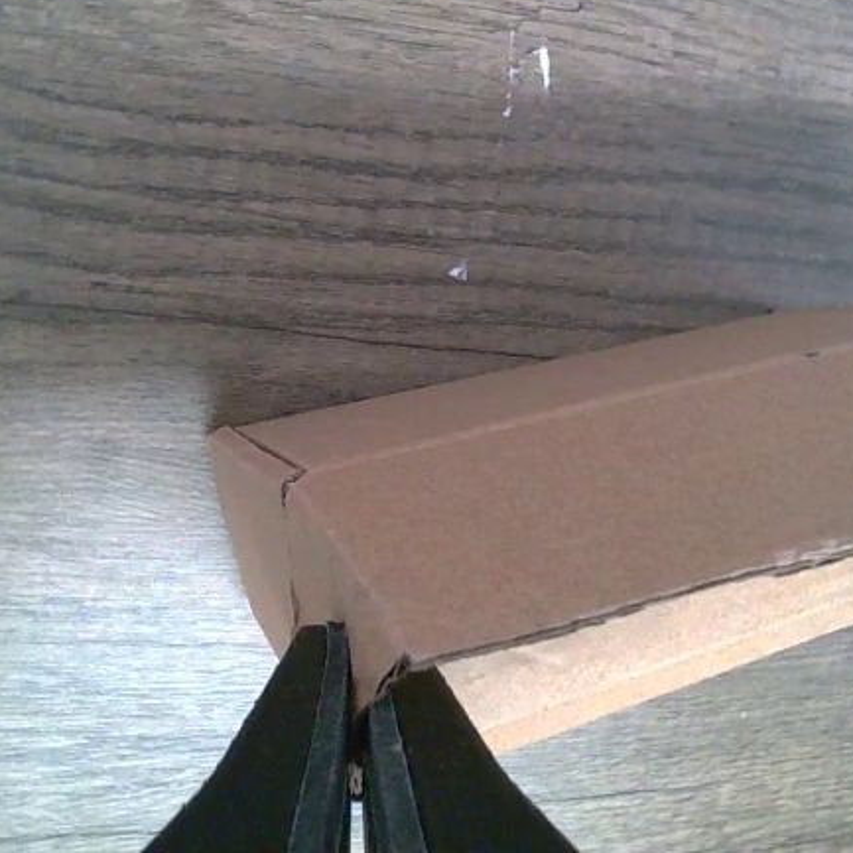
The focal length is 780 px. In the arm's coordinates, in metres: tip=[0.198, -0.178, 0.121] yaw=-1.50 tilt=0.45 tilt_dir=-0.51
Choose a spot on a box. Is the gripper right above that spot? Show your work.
Box: at (599, 499)
Spot straight below the gripper: (243, 494)
Gap right in the picture ≈ 0.035 m
Gap up in the picture ≈ 0.019 m
Picture right, in the arm's axes = (cos(yaw), sin(yaw)) = (cos(-1.50), sin(-1.50)) = (0.071, -0.997)
Picture up, in the arm's axes = (-sin(yaw), cos(yaw)) = (0.997, 0.071)
Move = gap right × picture right + gap up × picture up = 0.035 × (0.071, -0.997) + 0.019 × (0.997, 0.071) = (0.021, -0.034) m
Goal = tip + move = (0.198, -0.178) + (0.021, -0.034) = (0.219, -0.212) m
Distance to move = √(0.021² + (-0.034)²) = 0.040 m
Lined up (within 0.02 m)? 0.040 ≥ 0.02, so no
